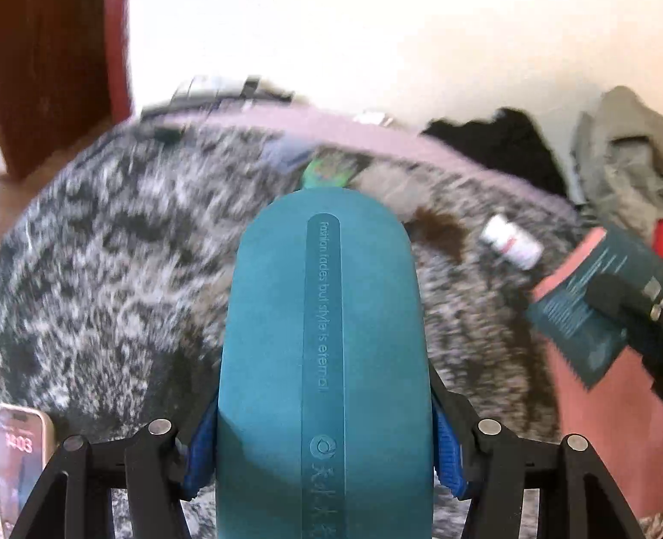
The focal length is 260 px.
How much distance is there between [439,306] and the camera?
0.910ft

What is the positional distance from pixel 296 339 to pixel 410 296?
41 millimetres

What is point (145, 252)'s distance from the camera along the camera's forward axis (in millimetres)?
250

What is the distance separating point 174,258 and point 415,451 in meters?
0.27

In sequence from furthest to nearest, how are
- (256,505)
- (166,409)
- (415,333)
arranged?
(166,409) → (415,333) → (256,505)

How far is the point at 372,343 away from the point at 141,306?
0.23 m

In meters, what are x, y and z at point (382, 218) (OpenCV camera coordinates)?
(0.020, -0.020, 0.108)

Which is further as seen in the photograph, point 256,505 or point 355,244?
point 355,244

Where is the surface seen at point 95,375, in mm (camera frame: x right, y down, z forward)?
(-197, 88, 159)

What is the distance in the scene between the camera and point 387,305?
0.294 ft

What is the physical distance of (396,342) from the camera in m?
0.08

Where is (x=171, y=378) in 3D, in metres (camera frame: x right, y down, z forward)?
(-0.124, 0.085, 0.180)

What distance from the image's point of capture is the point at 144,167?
351 millimetres

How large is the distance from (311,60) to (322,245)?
0.67m

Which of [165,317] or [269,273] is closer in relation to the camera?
[269,273]

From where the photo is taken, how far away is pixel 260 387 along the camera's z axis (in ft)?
0.25

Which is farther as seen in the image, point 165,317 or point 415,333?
point 165,317

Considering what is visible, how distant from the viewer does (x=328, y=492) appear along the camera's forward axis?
0.196 feet

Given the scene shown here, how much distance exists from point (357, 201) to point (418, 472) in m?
0.10

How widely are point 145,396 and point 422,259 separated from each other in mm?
309

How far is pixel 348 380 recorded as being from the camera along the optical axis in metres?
0.08

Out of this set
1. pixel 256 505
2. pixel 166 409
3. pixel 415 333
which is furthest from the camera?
pixel 166 409

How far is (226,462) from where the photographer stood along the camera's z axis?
0.06 meters
